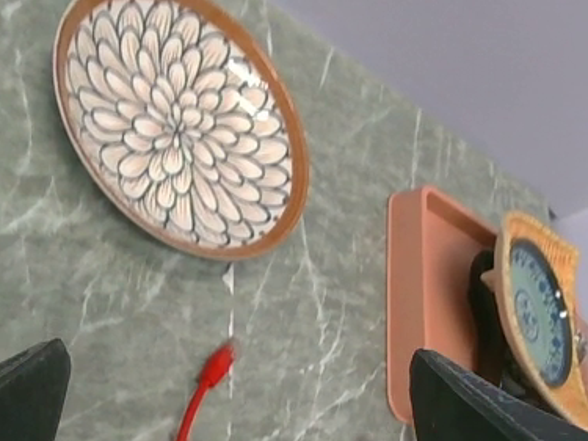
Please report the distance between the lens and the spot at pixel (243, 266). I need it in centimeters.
45.1
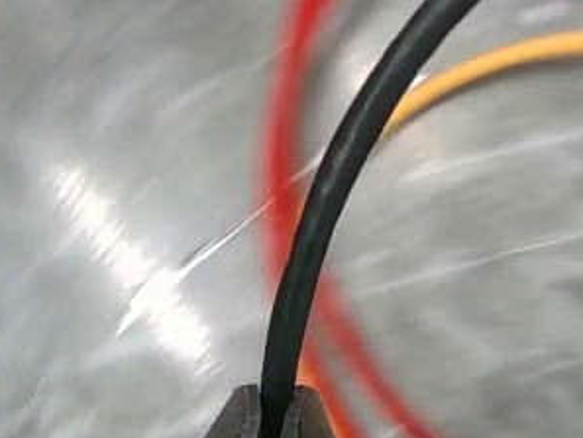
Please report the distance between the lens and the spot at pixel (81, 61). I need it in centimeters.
25.0
